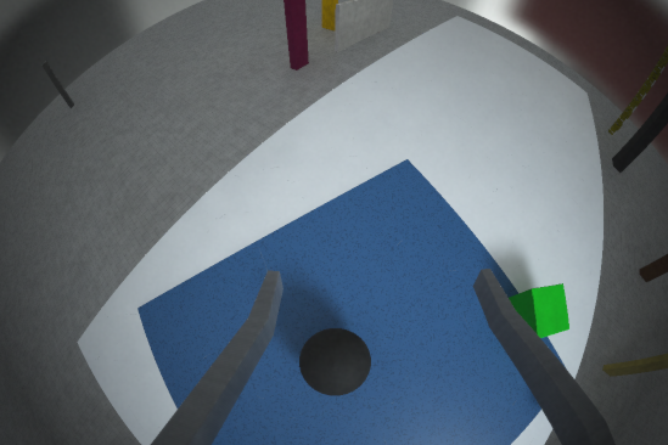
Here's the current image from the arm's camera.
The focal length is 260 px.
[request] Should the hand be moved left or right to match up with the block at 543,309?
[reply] Right, no doubt.
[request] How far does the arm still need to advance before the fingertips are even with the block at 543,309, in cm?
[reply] The block at 543,309 is 4.7 centimetres ahead.
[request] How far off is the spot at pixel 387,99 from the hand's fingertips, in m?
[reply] Looks like 0.360 metres.
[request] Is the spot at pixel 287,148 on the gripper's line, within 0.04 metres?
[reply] No
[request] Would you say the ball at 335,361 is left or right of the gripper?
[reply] Left for the ball at 335,361.
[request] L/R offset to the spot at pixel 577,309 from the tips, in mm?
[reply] My estimate is 298 millimetres to the right.
